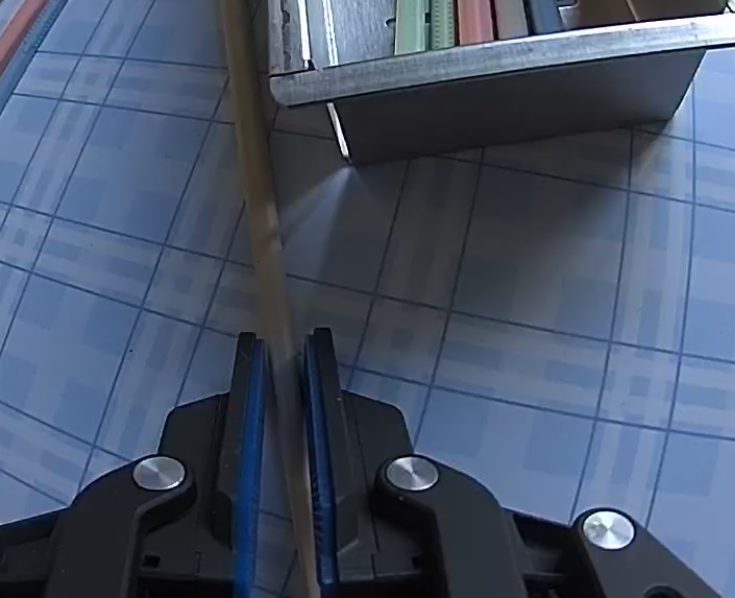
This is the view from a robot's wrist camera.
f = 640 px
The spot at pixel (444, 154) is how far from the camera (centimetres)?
14.4cm

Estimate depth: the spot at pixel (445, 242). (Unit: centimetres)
13.9cm

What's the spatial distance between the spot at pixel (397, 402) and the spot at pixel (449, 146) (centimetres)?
5.7cm

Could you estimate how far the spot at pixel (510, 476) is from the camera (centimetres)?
12.4cm

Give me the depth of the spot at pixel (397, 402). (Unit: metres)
0.131m

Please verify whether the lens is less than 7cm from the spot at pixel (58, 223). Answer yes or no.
no

